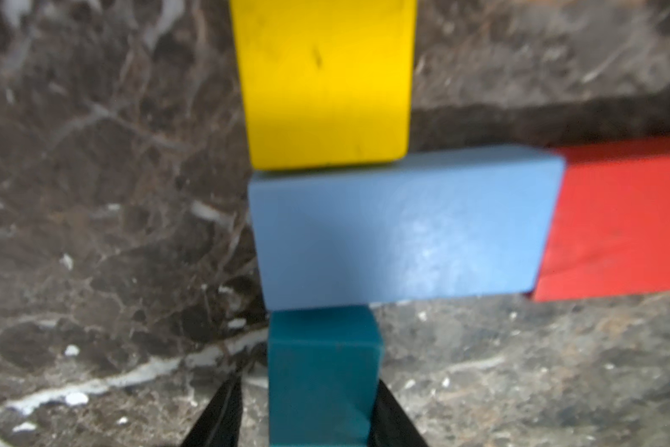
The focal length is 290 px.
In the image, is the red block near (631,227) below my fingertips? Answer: no
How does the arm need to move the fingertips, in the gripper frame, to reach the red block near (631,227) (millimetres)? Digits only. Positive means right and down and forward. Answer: +65, -63, -12
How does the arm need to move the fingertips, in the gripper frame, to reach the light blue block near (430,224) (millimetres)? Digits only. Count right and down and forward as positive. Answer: +26, -63, -12
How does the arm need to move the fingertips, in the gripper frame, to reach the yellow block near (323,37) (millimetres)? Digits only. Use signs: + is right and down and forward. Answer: +4, -93, -9
